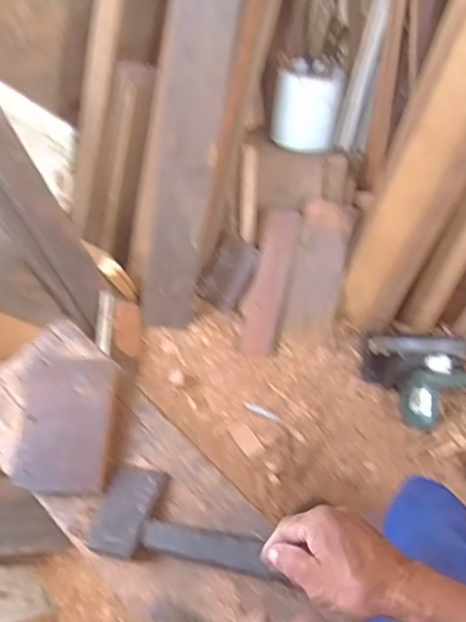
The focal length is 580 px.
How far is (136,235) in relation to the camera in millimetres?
1480

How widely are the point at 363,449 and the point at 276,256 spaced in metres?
0.52

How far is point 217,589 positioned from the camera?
0.67m

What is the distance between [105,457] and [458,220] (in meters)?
0.94

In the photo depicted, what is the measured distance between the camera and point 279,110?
4.959 feet

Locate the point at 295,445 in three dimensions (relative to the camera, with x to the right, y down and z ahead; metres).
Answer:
(0.150, 0.319, 1.355)

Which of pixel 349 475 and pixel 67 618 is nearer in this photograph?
pixel 67 618

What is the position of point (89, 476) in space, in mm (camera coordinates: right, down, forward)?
(-179, 206, 724)

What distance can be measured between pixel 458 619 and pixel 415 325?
3.781 feet

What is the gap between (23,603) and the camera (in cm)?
106.1

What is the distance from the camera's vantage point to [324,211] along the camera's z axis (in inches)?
55.76

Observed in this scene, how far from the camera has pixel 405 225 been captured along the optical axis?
1.29 m

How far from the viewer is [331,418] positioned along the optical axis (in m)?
1.39

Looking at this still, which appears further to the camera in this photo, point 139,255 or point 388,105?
point 139,255

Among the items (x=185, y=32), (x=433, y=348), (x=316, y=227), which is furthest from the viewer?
(x=316, y=227)

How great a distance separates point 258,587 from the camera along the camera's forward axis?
2.175 feet

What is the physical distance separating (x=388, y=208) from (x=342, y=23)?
0.56 meters

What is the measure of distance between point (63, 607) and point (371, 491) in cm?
68.7

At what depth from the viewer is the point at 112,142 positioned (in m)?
1.40

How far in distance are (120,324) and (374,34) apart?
3.035 ft

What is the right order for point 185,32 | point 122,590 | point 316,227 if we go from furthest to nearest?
point 316,227 > point 185,32 > point 122,590

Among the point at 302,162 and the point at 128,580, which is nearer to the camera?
the point at 128,580

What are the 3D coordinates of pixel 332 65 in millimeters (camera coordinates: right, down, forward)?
(265, -649, 1518)
